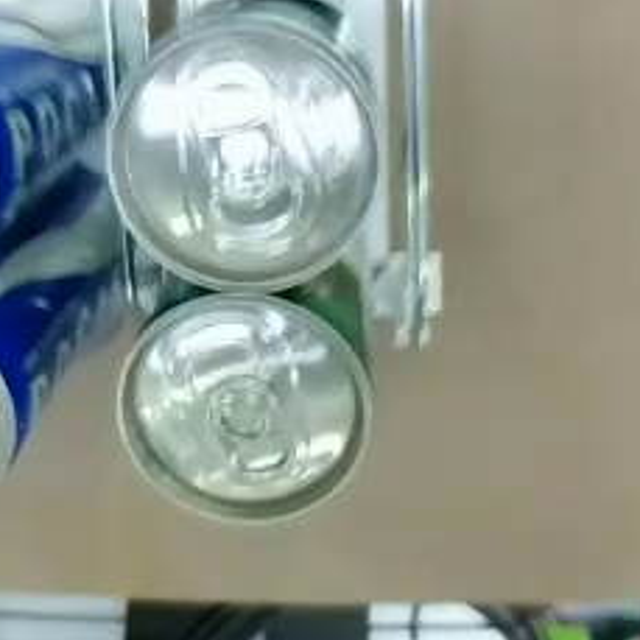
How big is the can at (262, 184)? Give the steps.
Real span ≈ 5.1 cm
Edge pixels: (188, 21), (305, 278)
Apparent span = √((305 − 188)² + (278 − 21)²) = 282 px
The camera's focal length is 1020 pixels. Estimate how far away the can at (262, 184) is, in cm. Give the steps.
Depth = focal length × real span ÷ apparent span = 1020 × 5.1 ÷ 282 = 18.4 cm
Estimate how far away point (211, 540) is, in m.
0.381
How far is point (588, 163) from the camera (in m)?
0.316
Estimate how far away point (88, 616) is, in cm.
58.1
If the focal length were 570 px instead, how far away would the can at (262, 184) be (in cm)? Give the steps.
Depth = focal length × real span ÷ apparent span = 570 × 5.1 ÷ 282 = 10.3 cm
